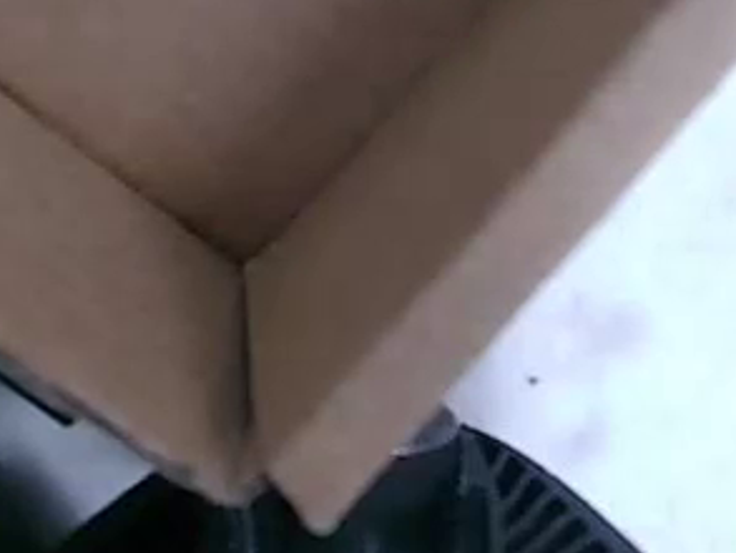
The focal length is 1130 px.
> Camera-to-point at (106, 514) range?
~113 millimetres
> Compute the depth of the point at (671, 287) in camera coordinates.
~123 millimetres
> Which is at less depth: the point at (302, 421) or the point at (340, 11)?
The point at (302, 421)
> How much distance separates the camera from the point at (438, 6)?
~113 millimetres
